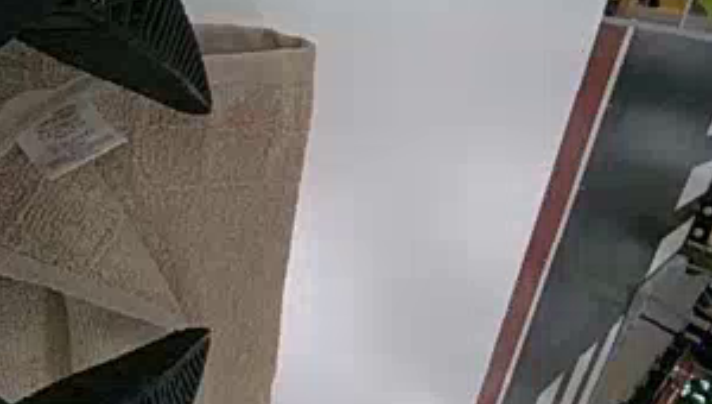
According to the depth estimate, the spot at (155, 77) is 171 mm from the camera.
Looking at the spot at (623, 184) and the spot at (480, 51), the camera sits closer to the spot at (480, 51).
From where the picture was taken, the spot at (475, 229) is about 485 mm away.
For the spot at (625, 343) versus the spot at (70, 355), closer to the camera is the spot at (70, 355).
